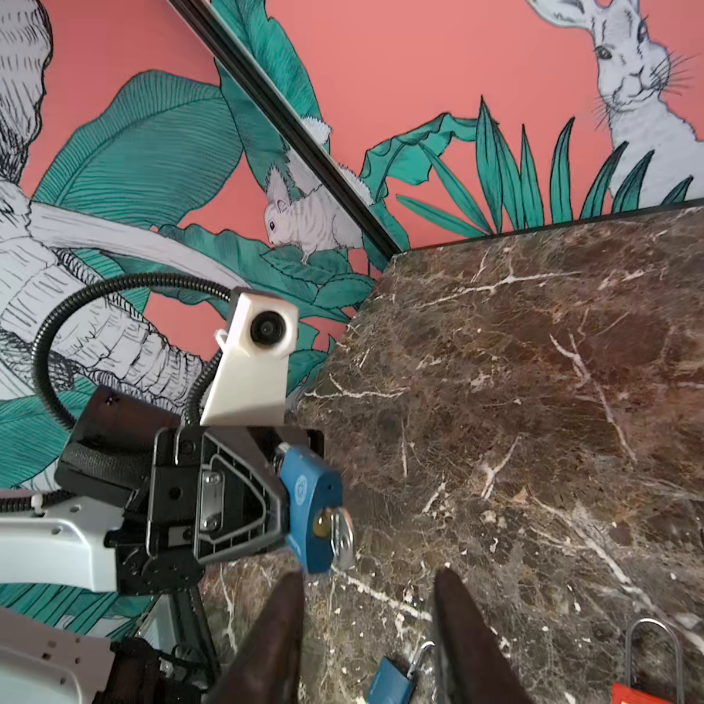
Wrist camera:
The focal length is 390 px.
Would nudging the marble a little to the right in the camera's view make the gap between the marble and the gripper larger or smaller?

larger

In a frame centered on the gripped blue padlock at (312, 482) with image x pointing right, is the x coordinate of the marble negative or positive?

positive

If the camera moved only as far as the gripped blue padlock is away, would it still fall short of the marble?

yes

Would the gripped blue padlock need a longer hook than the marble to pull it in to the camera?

no

